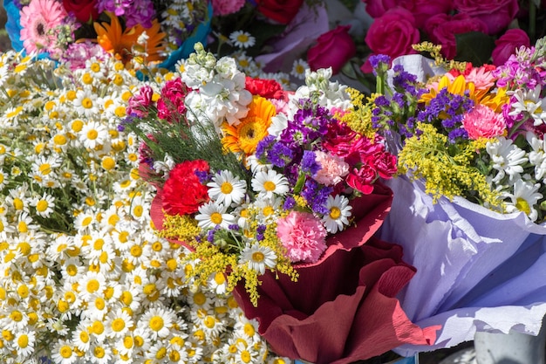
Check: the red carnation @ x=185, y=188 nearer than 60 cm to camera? nope
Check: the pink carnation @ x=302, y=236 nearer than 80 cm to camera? nope
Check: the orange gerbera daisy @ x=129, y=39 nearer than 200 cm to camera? yep
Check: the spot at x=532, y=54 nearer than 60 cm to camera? nope
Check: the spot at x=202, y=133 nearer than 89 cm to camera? nope
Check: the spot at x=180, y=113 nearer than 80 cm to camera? nope
